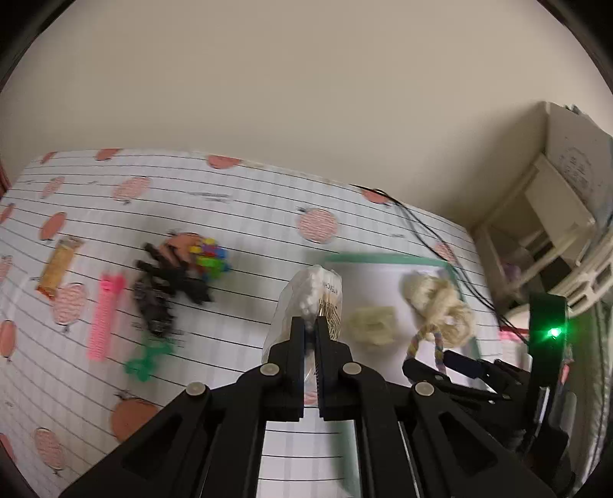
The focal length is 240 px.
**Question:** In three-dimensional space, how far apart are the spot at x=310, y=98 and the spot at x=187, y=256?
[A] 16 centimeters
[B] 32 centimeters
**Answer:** B

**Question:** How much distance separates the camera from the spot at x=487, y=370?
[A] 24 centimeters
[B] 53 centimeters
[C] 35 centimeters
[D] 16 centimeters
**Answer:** D

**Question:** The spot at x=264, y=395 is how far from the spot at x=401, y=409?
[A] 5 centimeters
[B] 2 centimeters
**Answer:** A

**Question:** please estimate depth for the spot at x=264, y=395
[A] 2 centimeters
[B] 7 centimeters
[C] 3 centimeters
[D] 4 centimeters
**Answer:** B

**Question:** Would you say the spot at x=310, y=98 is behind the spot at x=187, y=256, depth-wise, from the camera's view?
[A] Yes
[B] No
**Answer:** A

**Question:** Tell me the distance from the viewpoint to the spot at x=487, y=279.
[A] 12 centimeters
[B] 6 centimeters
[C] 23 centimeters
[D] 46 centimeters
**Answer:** D

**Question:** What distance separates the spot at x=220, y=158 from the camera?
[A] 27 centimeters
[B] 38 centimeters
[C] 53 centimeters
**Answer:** B

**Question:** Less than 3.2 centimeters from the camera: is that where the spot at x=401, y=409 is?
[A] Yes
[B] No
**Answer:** B

